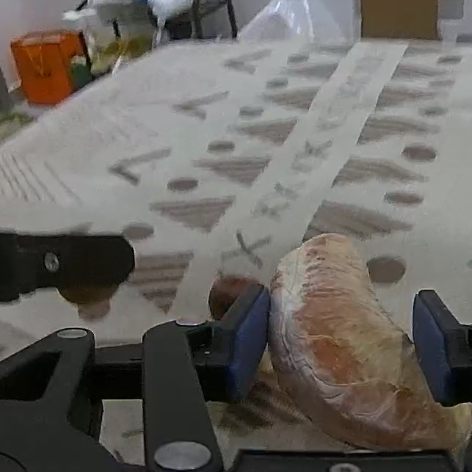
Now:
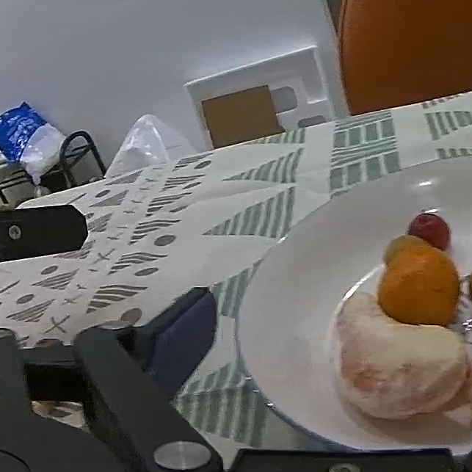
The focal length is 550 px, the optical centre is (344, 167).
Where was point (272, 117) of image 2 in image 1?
[433, 23]
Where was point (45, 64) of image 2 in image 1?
out of view
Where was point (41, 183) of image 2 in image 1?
[165, 27]
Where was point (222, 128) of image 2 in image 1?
[376, 19]
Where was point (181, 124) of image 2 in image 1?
[334, 3]
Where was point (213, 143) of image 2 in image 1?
[363, 31]
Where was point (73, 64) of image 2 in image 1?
out of view
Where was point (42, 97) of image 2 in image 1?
out of view
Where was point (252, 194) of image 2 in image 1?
out of view
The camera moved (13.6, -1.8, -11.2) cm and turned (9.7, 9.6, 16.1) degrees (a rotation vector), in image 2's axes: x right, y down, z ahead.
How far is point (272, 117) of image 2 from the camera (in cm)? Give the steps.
Same point in image 1: (433, 23)
Lens distortion: too large to triangulate
Depth by eye ≈ 177.2 cm
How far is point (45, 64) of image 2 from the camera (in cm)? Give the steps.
Same point in image 1: out of view, so can't triangulate
Depth by eye ≈ 179.1 cm
